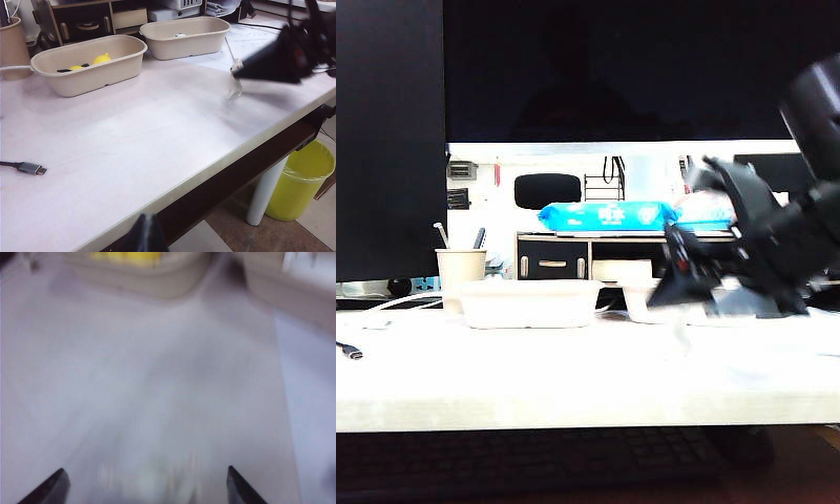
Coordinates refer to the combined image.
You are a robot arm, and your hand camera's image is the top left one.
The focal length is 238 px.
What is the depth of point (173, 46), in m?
0.467
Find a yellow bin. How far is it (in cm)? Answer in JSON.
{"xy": [302, 178], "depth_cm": 83.1}
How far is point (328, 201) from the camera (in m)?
1.065
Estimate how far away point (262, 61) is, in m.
0.299
